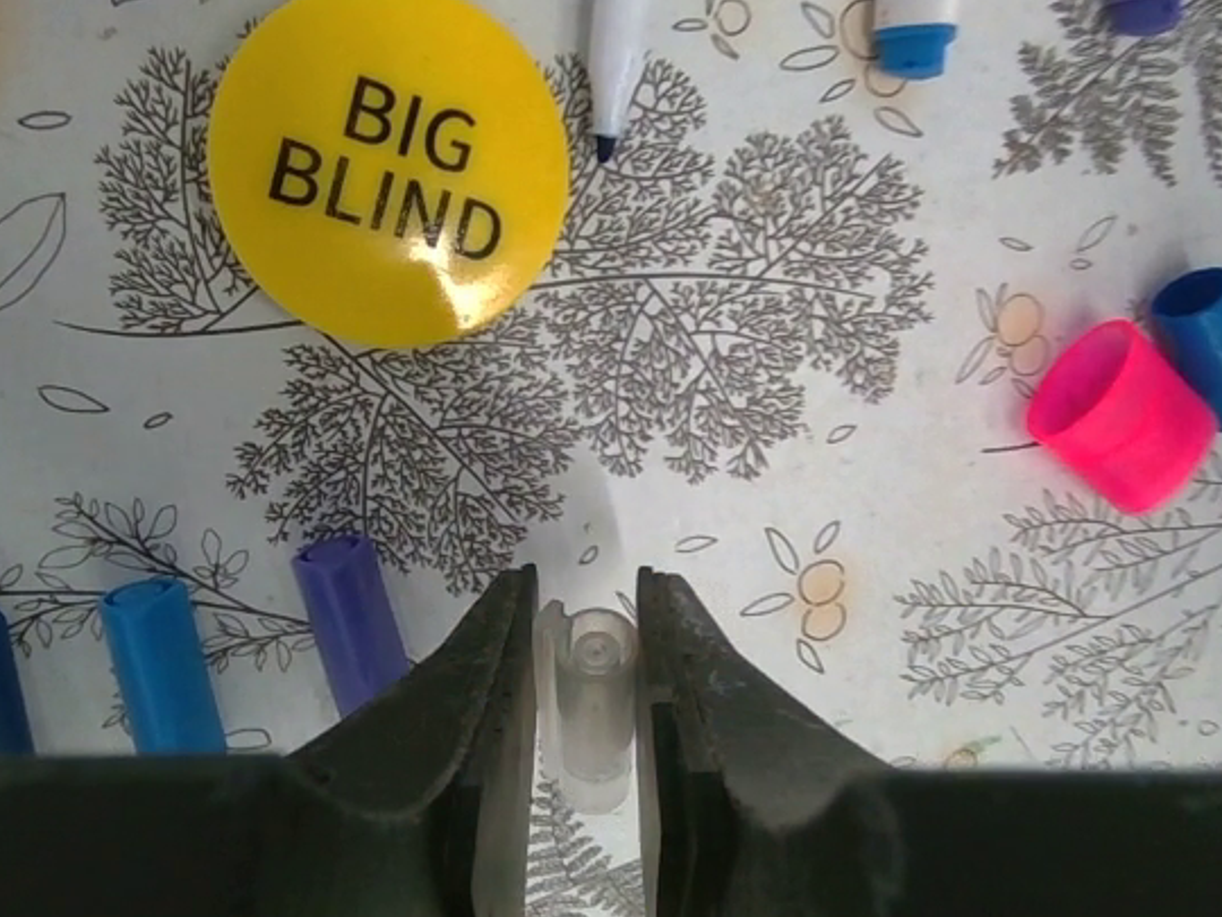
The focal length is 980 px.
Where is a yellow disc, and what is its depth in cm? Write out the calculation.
Location: (385, 121)
Edges: (209, 161), (566, 161)
Size in pixels = 566 − 209 = 357 px
True size ≈ 4.9 cm
Distance from the camera = focal length × true size ÷ size in pixels = 980 × 4.9 ÷ 357 = 13.5 cm
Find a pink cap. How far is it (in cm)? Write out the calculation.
Location: (1119, 415)
Edges: (1061, 358), (1184, 482)
Size in pixels = √((1184 − 1061)² + (482 − 358)²) = 175 px
True size ≈ 3.3 cm
Distance from the camera = focal length × true size ÷ size in pixels = 980 × 3.3 ÷ 175 = 18.5 cm
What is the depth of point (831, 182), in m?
0.162
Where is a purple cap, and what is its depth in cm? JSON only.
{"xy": [1146, 10], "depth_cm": 16.4}
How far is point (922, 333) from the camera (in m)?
0.175
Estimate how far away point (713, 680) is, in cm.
9.7
